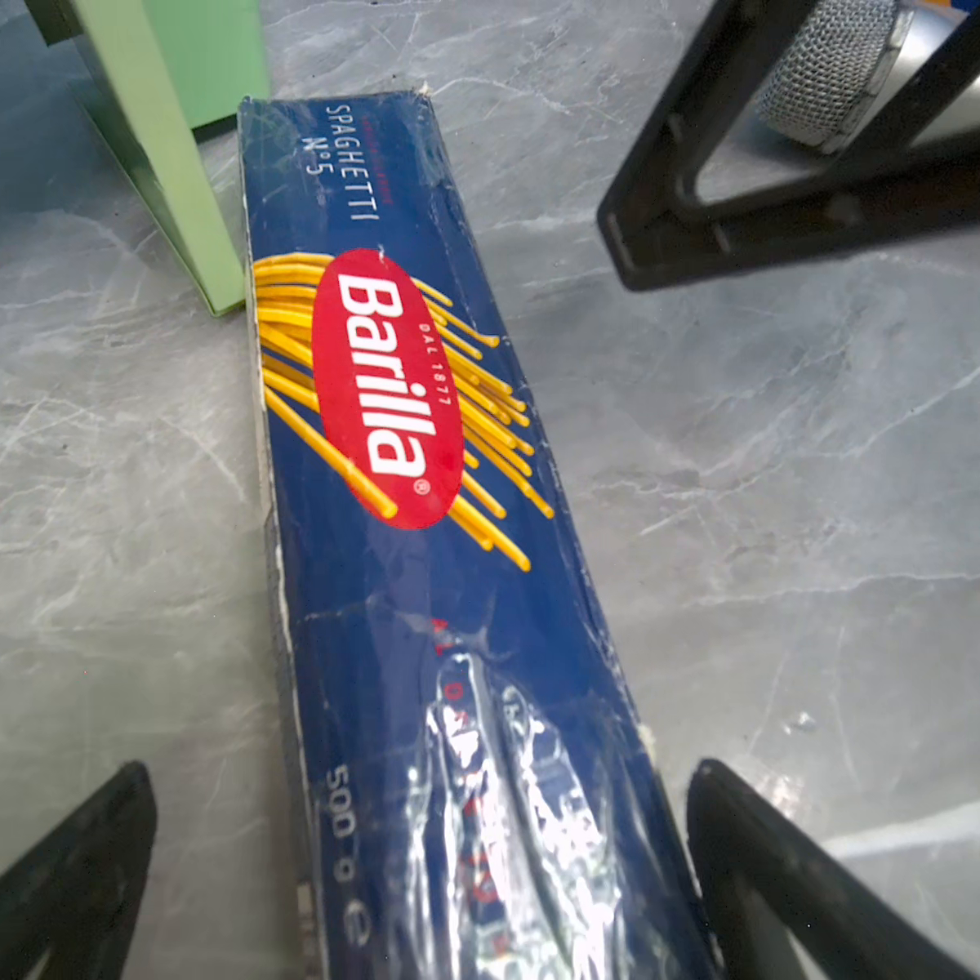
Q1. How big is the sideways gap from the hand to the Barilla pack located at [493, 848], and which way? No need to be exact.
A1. right by 1 centimetre

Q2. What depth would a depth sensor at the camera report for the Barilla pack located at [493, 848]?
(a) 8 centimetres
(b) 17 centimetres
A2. a

